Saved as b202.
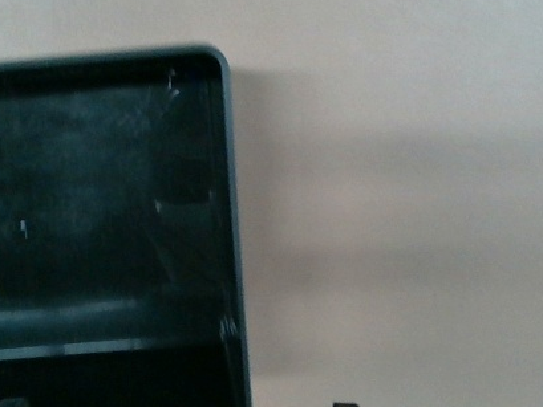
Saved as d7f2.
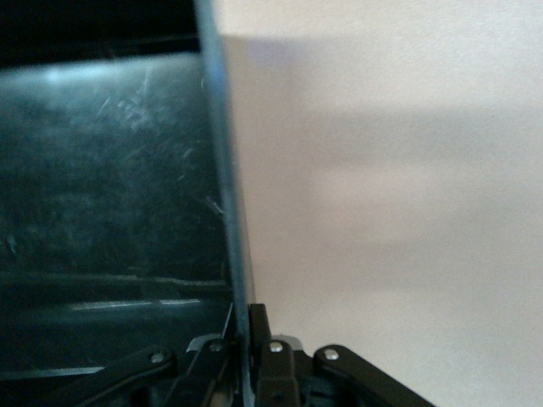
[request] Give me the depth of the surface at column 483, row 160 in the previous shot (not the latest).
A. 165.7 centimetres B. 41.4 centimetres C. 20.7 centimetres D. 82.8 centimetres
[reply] B.
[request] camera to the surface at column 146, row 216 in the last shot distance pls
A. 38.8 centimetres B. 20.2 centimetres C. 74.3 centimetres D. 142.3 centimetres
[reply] B.
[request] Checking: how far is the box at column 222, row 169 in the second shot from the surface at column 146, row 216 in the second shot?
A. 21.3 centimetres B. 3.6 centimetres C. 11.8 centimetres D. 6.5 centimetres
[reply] D.
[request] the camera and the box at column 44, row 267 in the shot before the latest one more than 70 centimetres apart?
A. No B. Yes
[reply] A.
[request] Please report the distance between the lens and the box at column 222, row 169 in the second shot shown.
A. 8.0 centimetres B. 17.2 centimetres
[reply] B.
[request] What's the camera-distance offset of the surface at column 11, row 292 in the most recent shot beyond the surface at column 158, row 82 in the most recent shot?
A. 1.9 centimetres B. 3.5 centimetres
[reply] B.
